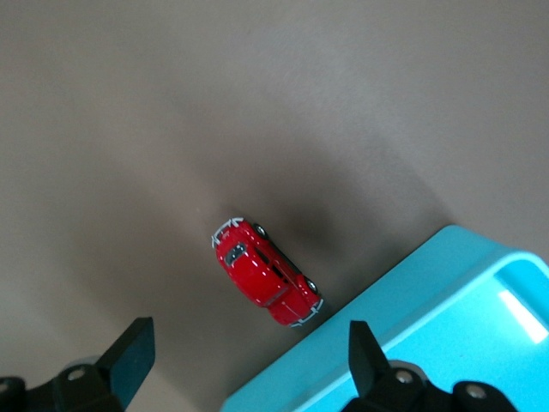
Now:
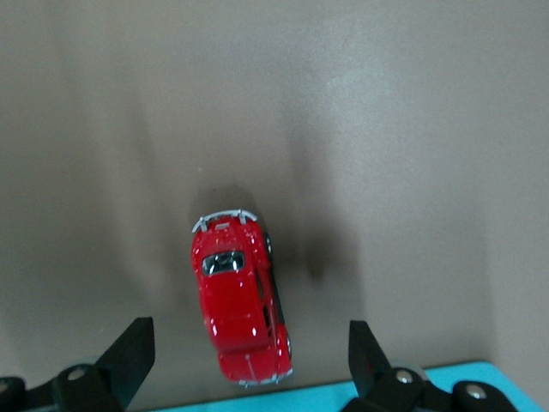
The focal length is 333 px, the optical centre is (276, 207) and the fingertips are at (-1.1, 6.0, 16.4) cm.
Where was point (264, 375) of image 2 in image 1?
[304, 311]
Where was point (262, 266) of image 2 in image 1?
[260, 244]
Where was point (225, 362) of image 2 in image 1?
[274, 314]
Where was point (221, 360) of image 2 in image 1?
[272, 314]
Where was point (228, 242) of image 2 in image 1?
[231, 240]
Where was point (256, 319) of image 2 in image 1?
[272, 277]
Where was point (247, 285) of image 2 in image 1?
[256, 260]
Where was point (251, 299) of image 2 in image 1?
[262, 267]
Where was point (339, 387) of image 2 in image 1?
[362, 295]
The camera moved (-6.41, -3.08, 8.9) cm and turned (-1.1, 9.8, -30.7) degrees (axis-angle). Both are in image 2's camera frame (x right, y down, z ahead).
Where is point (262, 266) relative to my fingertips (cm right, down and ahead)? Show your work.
In image 1: (260, 244)
Lens distortion: small
With the camera's turn undone = (260, 244) rotated by (1.1, -9.8, 30.7) degrees = (189, 210)
Shift in x = 189 − 262 = -73 px
Pixels from centre = 189 − 276 = -87 px
Depth = (focal length × move right − pixels from centre × move ahead) ÷ shift = (333 × (-6.41) − (-87) × 8.9) ÷ (-73) = (-2134.53 − (-774.3)) ÷ (-73) = -1360.23 ÷ (-73) = 18.6 cm
Right of the camera = (x − centre x) × depth ÷ focal length = (262 − 276) × 18.6 ÷ 333 = -0.8 cm
Down from the camera = (y − centre y) × depth ÷ focal length = (266 − 207) × 18.6 ÷ 333 = 3.3 cm
Offset = (right, down, depth) − fingertips = (-0.8, 3.3, 18.6) − (-1.1, 6.0, 16.4) = (0.3, -2.7, 2.2) cm
Between the fingers? no
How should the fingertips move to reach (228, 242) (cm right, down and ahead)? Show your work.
In image 1: (231, 240)
Lens distortion: small
With the camera's turn undone = (231, 240) rotated by (1.1, -9.8, 30.7) degrees = (164, 191)
Shift in x = 164 − 228 = -64 px
Pixels from centre = 164 − 276 = -112 px
Depth = (focal length × move right − pixels from centre × move ahead) ÷ shift = (333 × (-6.41) − (-112) × 8.9) ÷ (-64) = (-2134.53 − (-996.8)) ÷ (-64) = -1137.73 ÷ (-64) = 17.8 cm
Right of the camera = (x − centre x) × depth ÷ focal length = (228 − 276) × 17.8 ÷ 333 = -2.6 cm
Down from the camera = (y − centre y) × depth ÷ focal length = (242 − 207) × 17.8 ÷ 333 = 1.9 cm
Offset = (right, down, depth) − fingertips = (-2.6, 1.9, 17.8) − (-1.1, 6.0, 16.4) = (-1.5, -4.1, 1.4) cm
Between the fingers? no
